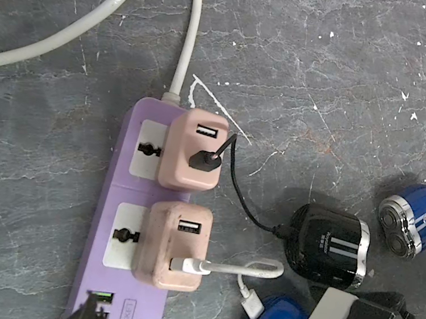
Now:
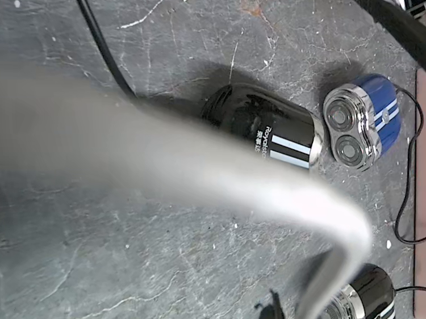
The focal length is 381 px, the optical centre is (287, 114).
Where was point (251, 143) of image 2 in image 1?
[317, 243]
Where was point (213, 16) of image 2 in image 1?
[299, 159]
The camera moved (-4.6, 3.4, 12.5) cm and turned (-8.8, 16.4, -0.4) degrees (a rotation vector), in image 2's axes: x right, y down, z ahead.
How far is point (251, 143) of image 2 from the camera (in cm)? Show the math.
Same point in image 1: (317, 243)
Lens distortion: small, but non-square pixels can throw off triangulation
Estimated depth ≈ 17.1 cm
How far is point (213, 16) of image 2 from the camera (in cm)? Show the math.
Same point in image 1: (299, 159)
Lens distortion: small, but non-square pixels can throw off triangulation
Estimated depth ≈ 20.0 cm
